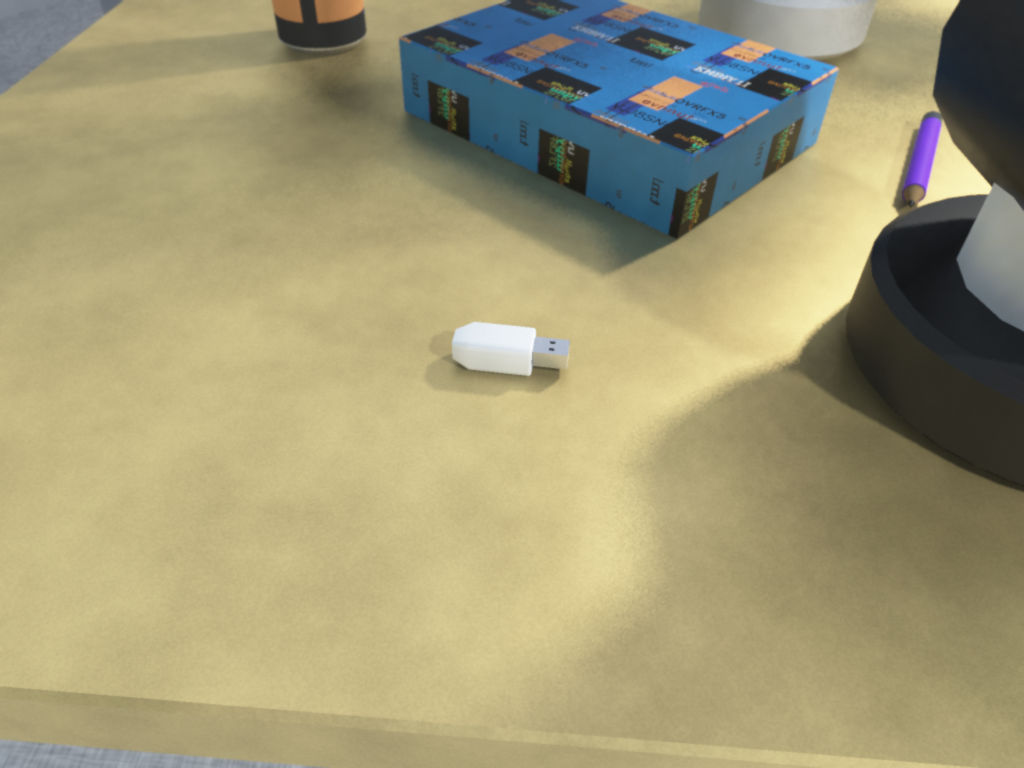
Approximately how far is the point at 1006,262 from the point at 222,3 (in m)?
0.502

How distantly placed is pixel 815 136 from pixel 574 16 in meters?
0.139

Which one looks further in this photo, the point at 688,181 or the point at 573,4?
the point at 573,4

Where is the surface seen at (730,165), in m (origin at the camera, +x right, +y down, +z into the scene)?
(0.092, -0.092, 0.332)

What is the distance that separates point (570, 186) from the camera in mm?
356

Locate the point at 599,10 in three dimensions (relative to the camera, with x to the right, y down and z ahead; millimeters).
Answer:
(47, -199, 418)

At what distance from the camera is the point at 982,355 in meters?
0.225

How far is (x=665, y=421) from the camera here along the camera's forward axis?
0.253 m

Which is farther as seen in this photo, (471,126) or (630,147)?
(471,126)

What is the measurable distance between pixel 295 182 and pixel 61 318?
0.119 m

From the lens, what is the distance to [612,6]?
0.423m

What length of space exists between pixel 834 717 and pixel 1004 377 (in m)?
0.108

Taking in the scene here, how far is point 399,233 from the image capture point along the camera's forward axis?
32.9 centimetres

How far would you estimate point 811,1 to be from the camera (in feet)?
1.475

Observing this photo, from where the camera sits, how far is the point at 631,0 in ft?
1.794

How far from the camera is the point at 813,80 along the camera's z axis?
356 millimetres

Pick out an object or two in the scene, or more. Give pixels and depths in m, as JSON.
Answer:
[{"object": "box", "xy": [618, 102], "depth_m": 0.336}]

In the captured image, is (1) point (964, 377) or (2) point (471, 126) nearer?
(1) point (964, 377)
